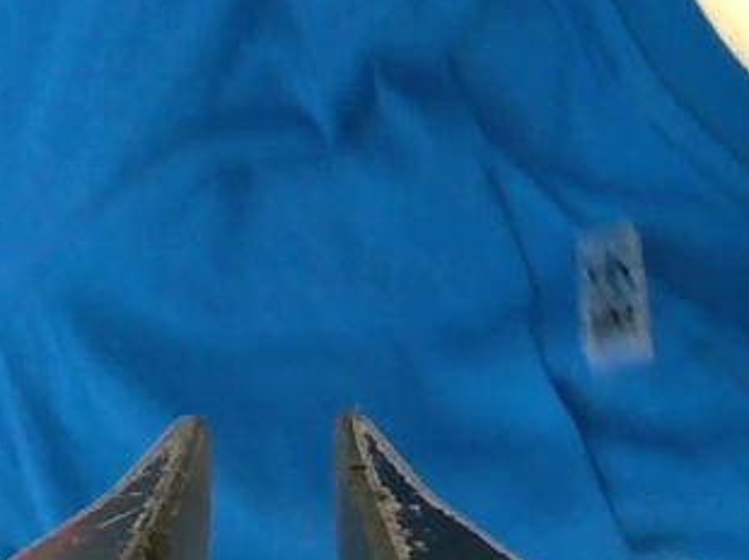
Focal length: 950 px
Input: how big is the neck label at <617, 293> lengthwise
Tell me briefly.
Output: around 4 cm
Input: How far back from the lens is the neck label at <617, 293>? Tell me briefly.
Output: 24 cm.
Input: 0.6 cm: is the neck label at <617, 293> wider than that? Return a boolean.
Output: True
